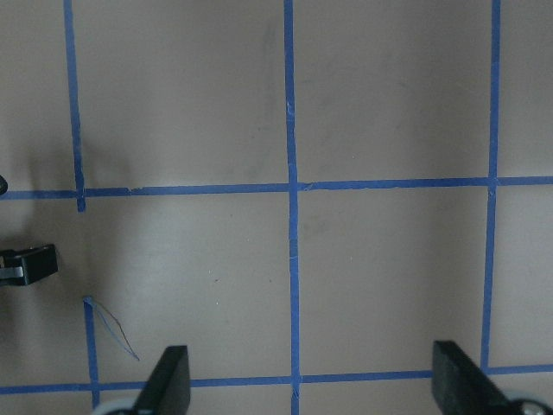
What depth does the camera see pixel (218, 257) at? Tell me briefly. Around 0.478m.
Please give distance of pixel (258, 60) from pixel (183, 86). Tell me briefly. Somewhere around 0.089m.
please estimate depth for pixel (258, 60)
Tell me briefly. Around 0.453m.
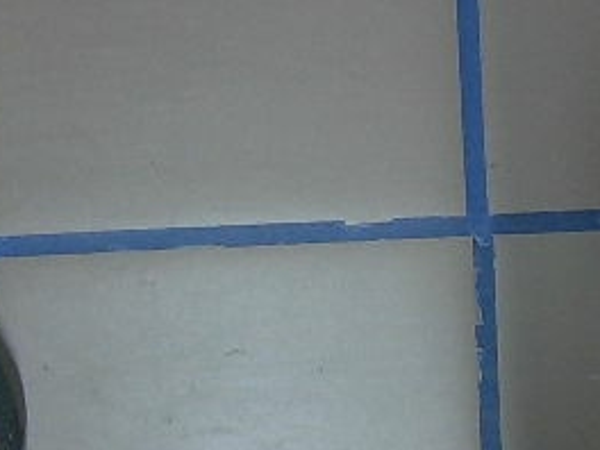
What depth does the camera see pixel (335, 414) at? Tell me briefly. Around 0.500m.
Please give distance of pixel (501, 298) from pixel (307, 419). Tell me briefly. Somewhere around 0.108m.
please estimate depth for pixel (296, 221)
Tell me briefly. Around 0.499m.
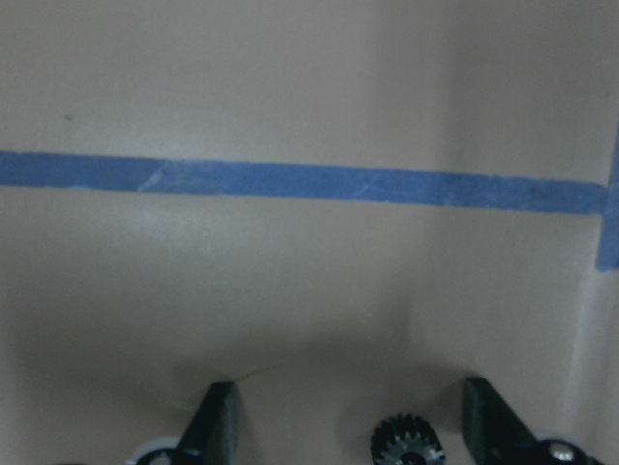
What depth does the camera see pixel (339, 418) at? Tell me briefly. Around 0.147m.
Please give distance of pixel (339, 418) from pixel (497, 83). Tell me briefly. Somewhere around 0.114m.
please estimate depth for pixel (486, 357)
Tell me briefly. Around 0.144m.
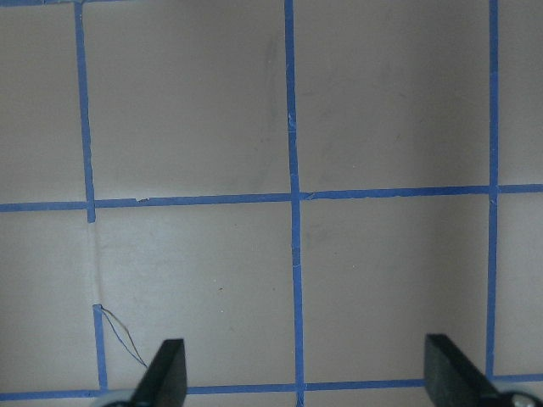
What depth does the camera see pixel (310, 289) at? Tell me briefly. Around 0.484m.
Please give distance of pixel (337, 27) from pixel (103, 17). Tell me briefly. Somewhere around 0.270m.
please estimate depth for pixel (329, 191)
Tell me briefly. Around 0.473m.
